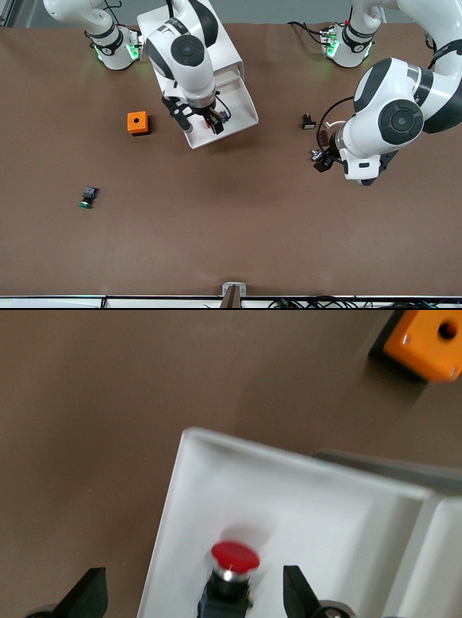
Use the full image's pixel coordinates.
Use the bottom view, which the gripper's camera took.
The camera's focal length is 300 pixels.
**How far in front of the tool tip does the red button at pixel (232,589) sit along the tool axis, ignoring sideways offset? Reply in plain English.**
Depth-wise, along the approach, the red button at pixel (232,589) lies in front of the fingers by 6.6 cm.

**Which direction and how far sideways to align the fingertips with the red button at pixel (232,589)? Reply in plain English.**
The lateral shift required before the jaws line up with the red button at pixel (232,589) is 2.5 cm to the right.

